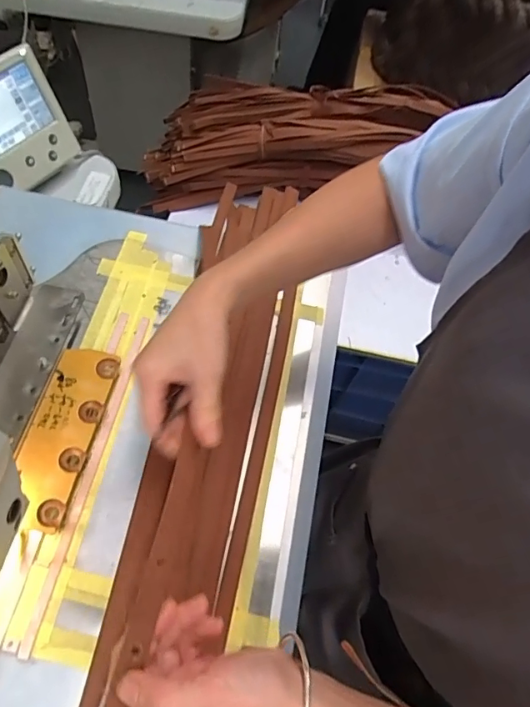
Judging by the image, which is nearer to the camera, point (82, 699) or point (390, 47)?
point (82, 699)

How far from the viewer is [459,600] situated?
26.9 centimetres

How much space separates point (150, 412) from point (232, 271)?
0.124 metres

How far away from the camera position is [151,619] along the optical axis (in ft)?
0.900

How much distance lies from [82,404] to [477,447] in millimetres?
350

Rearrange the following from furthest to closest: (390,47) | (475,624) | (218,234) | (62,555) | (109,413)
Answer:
1. (390,47)
2. (218,234)
3. (109,413)
4. (62,555)
5. (475,624)

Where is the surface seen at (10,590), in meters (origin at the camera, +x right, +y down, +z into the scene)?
(-0.223, 0.207, 0.389)

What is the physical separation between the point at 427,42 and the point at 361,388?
0.762m

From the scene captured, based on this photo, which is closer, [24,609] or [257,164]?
[24,609]

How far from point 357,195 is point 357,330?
61.4 centimetres

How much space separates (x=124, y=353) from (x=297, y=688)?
0.358 meters

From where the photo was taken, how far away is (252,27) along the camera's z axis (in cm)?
151.4

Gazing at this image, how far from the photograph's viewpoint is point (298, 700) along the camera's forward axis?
0.844 ft

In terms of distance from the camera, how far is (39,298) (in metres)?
0.486

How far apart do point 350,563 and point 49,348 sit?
0.364 metres

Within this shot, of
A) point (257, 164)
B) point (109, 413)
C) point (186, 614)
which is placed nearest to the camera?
point (186, 614)

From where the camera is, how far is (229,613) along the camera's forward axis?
0.412 metres

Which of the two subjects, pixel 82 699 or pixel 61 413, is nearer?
pixel 82 699

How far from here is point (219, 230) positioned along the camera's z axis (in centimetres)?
63.6

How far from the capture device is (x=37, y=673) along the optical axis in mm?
367

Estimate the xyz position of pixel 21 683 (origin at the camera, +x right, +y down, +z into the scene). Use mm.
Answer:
(-199, 267, 362)

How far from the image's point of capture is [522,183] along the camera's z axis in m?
0.273

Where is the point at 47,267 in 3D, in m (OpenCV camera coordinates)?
(-0.300, -0.117, 0.626)
